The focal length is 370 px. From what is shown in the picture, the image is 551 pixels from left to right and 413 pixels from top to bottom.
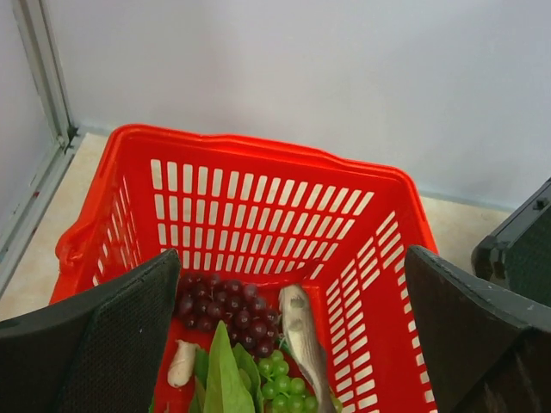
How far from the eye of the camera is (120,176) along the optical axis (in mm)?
348

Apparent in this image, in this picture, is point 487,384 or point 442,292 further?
point 442,292

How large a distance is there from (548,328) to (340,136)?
649mm

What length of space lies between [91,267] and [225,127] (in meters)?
0.45

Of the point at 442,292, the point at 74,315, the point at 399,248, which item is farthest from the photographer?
the point at 399,248

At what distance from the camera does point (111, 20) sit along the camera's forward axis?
540 millimetres

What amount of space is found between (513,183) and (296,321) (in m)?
0.61

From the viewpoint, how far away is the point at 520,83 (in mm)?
592

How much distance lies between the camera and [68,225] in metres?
0.55

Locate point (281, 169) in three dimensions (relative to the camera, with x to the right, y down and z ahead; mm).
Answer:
(6, -38, 390)

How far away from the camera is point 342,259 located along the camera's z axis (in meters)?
0.50

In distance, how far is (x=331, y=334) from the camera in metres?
0.51

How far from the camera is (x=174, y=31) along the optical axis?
0.55 metres

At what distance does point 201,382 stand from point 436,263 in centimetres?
37.5

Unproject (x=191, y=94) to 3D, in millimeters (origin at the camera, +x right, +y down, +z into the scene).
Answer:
(-140, -189, 631)

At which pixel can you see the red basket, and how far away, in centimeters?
(268, 206), 43.3 centimeters

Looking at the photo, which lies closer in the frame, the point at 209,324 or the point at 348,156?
the point at 209,324

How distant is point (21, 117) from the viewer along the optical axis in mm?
557
